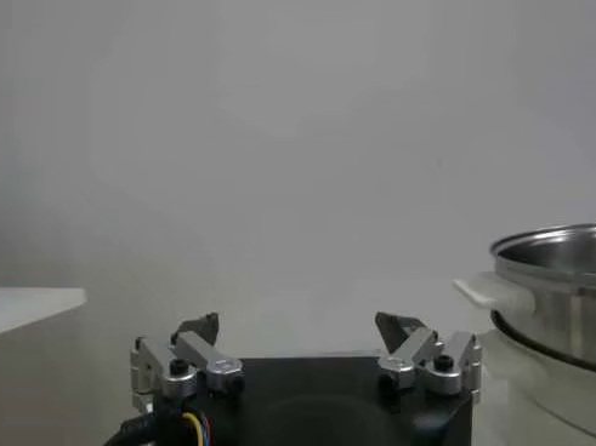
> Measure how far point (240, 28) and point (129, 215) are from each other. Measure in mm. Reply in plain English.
About 393 mm apart.
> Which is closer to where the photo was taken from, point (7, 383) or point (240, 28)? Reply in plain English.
Pretty sure it's point (240, 28).
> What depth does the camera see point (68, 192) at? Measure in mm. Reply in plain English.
About 747 mm.
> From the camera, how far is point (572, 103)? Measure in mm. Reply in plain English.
Roughly 653 mm from the viewpoint.
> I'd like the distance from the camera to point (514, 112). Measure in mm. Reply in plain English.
It's roughly 662 mm from the lens.
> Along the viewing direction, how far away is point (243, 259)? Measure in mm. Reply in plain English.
730 mm or so.
